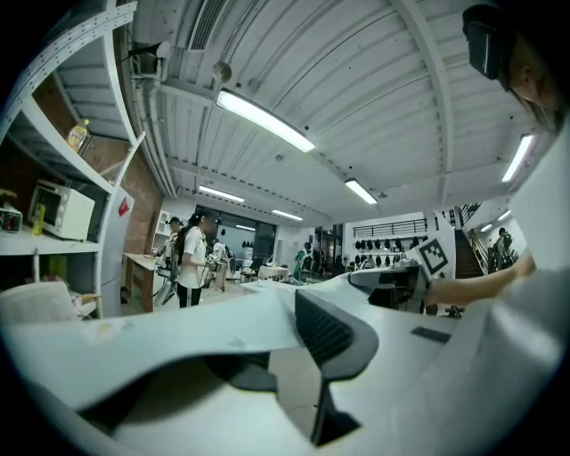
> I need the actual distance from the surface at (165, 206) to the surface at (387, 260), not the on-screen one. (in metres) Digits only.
6.512
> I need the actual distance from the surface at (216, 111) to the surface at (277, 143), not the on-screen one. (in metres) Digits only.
1.022
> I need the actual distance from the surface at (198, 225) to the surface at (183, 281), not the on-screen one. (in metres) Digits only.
0.578
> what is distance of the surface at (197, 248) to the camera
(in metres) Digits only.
1.145
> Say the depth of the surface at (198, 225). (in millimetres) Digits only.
1245
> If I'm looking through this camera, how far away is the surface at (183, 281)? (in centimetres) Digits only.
105.9
